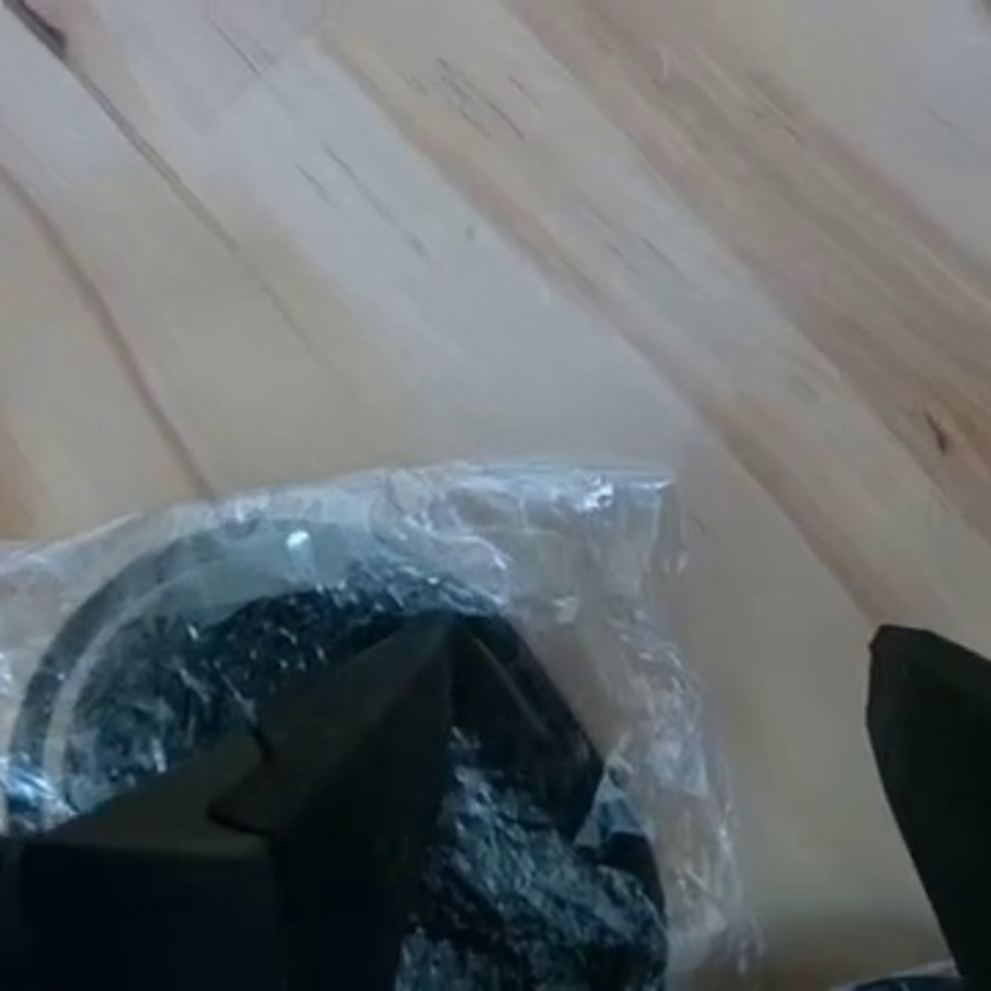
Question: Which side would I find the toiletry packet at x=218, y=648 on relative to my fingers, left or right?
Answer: From what I can see, left.

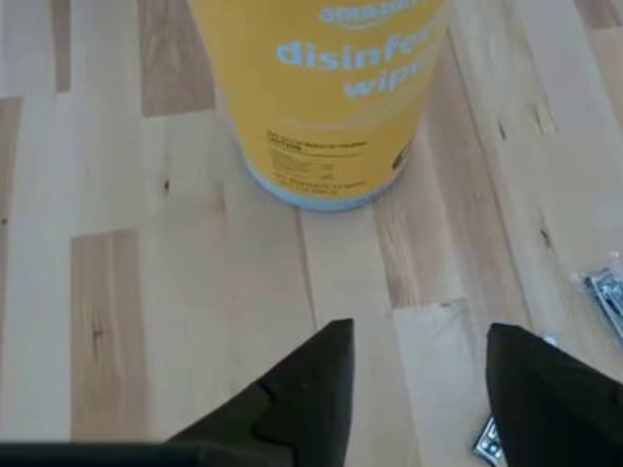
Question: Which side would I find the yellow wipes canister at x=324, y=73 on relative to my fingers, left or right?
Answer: From what I can see, left.

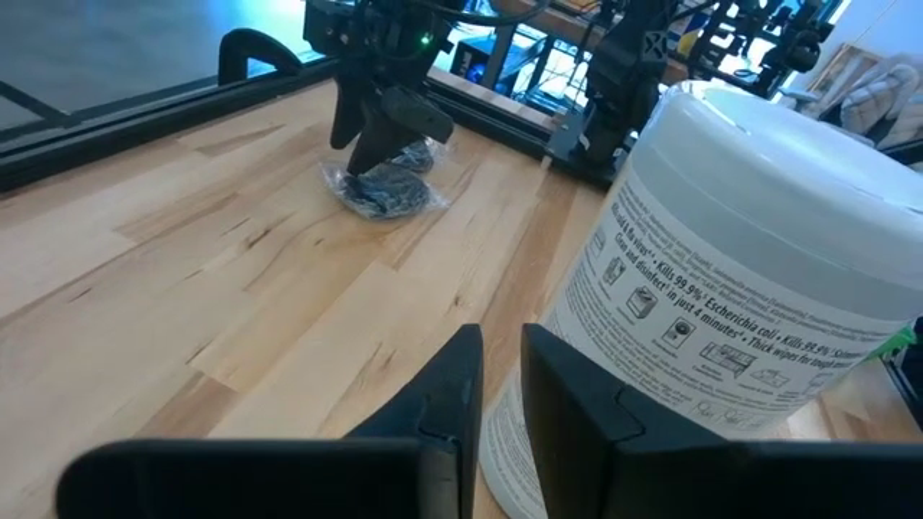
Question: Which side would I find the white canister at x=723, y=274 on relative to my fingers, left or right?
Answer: From what I can see, right.

